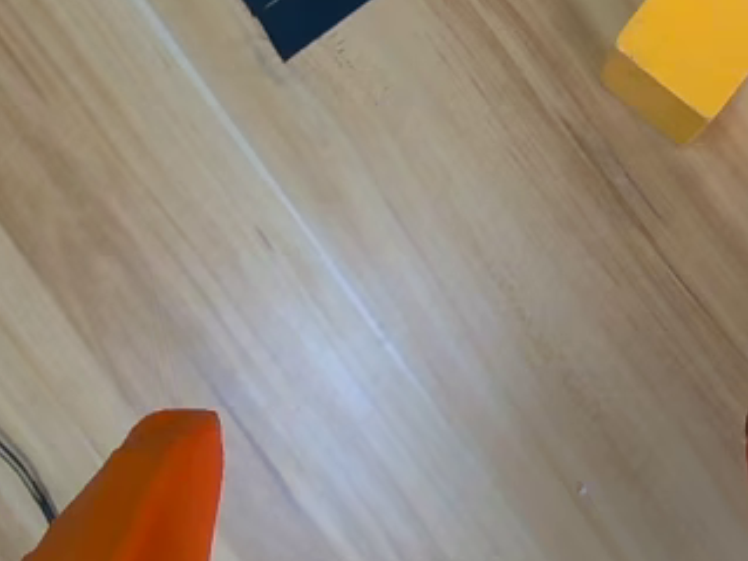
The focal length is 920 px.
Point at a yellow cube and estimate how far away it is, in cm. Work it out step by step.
Position in the image: (702, 29)
Opposite edges: (641, 10), (737, 85)
Apparent size = sqrt((737 - 641)^2 + (85 - 10)^2) = 122 px
True size: about 3.8 cm
Distance from the camera = focal length * true size / apparent size = 920 * 3.8 / 122 = 28.7 cm
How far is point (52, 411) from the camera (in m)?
0.339
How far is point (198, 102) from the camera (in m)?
0.332
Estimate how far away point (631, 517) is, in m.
0.329
